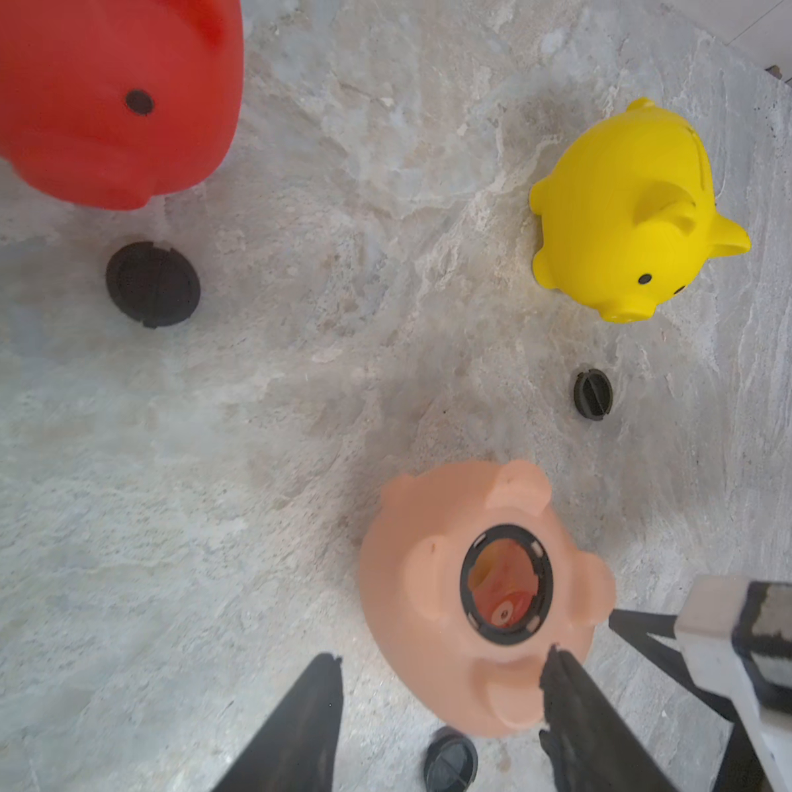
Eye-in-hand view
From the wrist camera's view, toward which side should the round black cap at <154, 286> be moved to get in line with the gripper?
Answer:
right
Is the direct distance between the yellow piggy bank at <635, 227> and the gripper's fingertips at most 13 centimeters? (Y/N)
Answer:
N
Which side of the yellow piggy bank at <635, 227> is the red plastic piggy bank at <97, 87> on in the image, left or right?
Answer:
left
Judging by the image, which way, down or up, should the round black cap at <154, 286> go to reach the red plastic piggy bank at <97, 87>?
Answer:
up
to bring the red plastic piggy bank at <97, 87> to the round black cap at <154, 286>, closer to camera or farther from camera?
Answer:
farther
